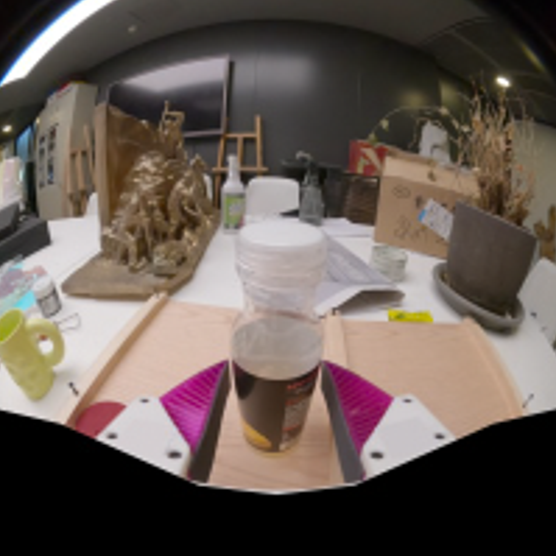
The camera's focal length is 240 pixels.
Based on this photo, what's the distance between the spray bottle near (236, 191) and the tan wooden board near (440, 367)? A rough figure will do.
25 inches
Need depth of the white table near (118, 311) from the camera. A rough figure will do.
13 inches
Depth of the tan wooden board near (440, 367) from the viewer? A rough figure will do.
10 inches
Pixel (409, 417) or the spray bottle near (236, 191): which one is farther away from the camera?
the spray bottle near (236, 191)
